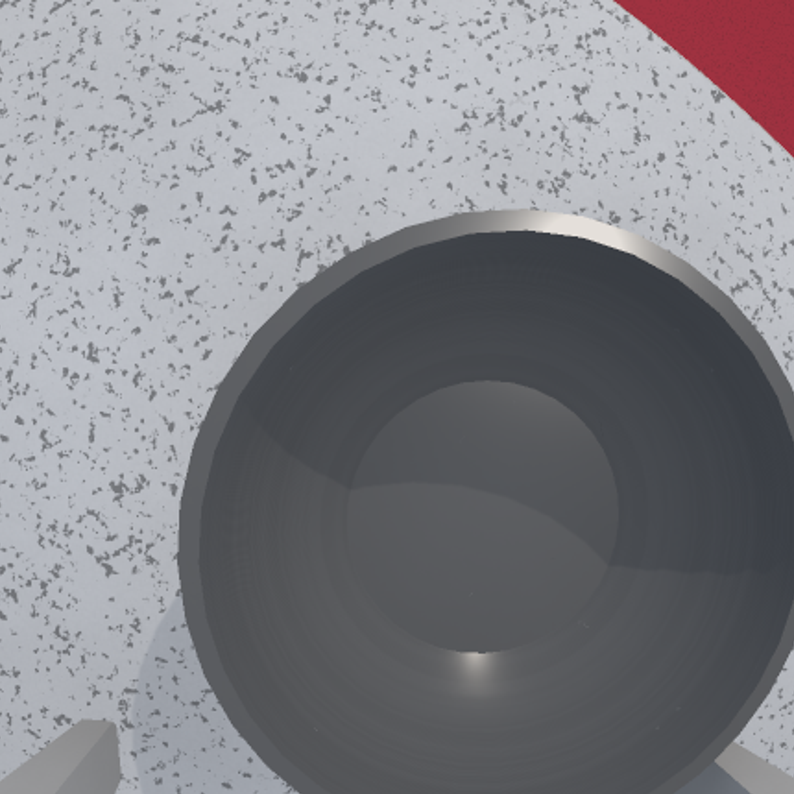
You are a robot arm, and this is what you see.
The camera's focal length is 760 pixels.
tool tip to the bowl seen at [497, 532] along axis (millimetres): 6
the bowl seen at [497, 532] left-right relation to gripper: right
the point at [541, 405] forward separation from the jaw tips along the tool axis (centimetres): 0.6
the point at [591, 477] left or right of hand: right
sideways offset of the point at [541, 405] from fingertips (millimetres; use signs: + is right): 26
